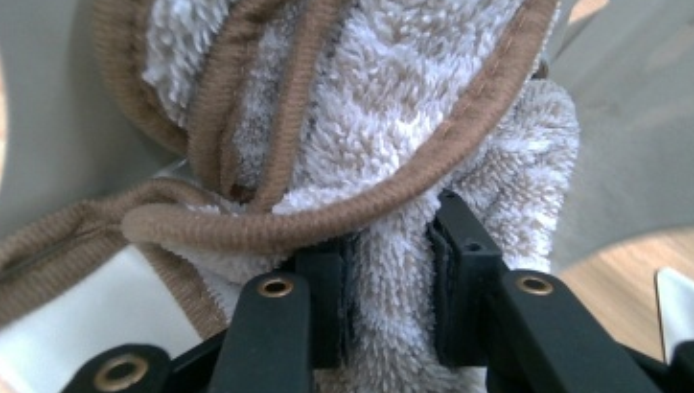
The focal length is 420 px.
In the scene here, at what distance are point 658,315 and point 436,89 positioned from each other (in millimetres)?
138

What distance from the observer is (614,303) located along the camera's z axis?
0.149 m

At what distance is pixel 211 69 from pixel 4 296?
6.7 centimetres

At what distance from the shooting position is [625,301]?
15.1cm

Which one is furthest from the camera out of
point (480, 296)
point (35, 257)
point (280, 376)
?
point (35, 257)

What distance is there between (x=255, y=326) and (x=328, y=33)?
0.052m

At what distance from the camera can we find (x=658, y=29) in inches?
4.89

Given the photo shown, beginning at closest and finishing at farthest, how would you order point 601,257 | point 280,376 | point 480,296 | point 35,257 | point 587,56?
point 280,376 → point 480,296 → point 35,257 → point 587,56 → point 601,257

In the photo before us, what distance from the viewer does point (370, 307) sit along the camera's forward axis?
0.079 meters

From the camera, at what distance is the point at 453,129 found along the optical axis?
8.1 centimetres

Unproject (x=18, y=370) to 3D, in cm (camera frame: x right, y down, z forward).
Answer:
(-6.6, 3.5, 8.3)

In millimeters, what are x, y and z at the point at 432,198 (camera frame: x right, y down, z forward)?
(17, 0, 86)

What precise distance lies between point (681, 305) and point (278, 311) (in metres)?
0.170

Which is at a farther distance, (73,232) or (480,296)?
(73,232)

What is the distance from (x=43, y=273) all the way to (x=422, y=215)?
0.279 ft

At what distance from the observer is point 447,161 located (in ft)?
0.261

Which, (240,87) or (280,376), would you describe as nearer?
(280,376)

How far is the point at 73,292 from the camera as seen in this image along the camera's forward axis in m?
0.093

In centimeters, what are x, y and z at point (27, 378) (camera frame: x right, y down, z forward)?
(-6.4, 3.6, 8.3)

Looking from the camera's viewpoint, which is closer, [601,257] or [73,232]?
[73,232]

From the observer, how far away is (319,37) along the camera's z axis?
2.99 inches

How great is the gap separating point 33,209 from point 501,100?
108 mm

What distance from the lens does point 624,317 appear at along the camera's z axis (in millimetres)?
147
